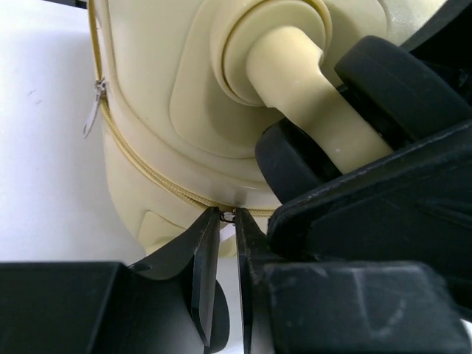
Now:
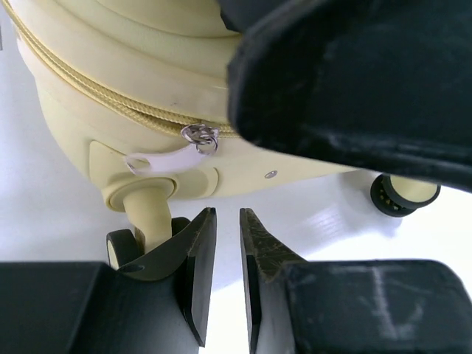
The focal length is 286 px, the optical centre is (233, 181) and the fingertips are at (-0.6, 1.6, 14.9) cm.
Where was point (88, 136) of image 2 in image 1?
[146, 207]
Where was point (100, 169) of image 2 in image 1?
[149, 232]
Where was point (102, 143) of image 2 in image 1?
[157, 213]
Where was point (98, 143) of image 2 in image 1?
[153, 213]
